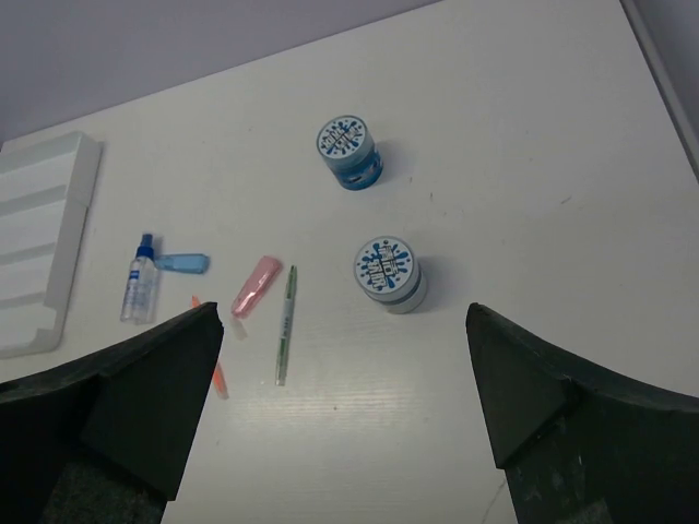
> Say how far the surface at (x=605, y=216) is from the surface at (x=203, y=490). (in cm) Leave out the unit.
52.6
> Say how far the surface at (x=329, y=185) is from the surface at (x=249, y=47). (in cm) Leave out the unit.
30.5
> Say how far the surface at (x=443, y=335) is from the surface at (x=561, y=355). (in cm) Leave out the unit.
36.3
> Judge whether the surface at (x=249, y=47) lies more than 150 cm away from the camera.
no
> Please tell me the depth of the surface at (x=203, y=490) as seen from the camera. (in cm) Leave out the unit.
47.1
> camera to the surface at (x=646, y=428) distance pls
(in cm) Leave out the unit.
5.5
